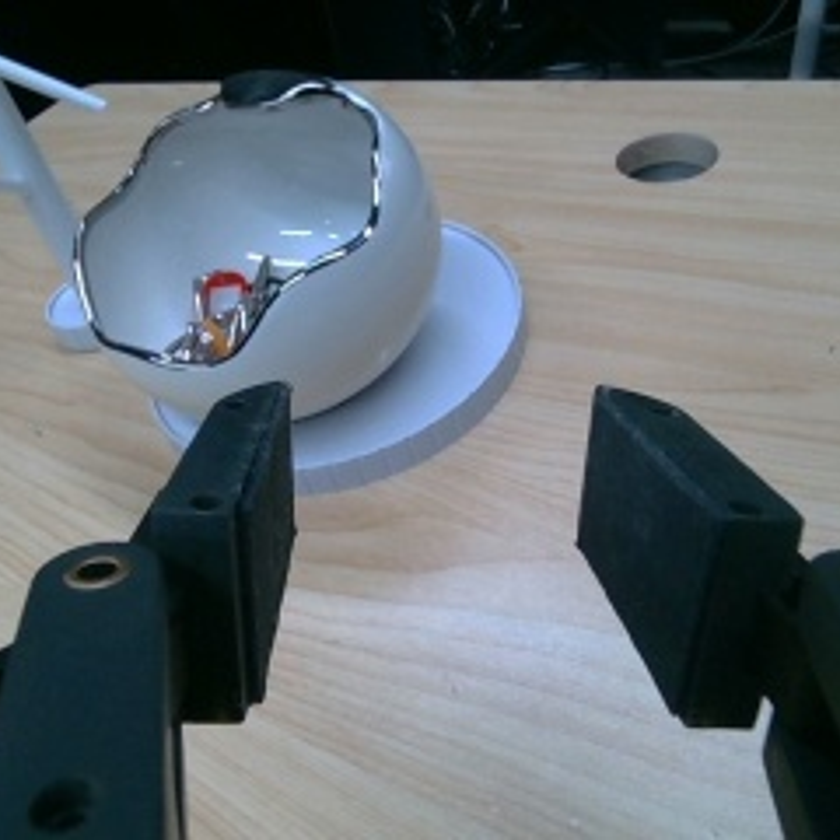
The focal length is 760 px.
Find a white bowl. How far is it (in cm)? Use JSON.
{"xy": [271, 190], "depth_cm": 32.4}
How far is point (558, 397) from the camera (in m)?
0.29
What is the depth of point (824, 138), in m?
0.37
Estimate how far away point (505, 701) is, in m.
0.22
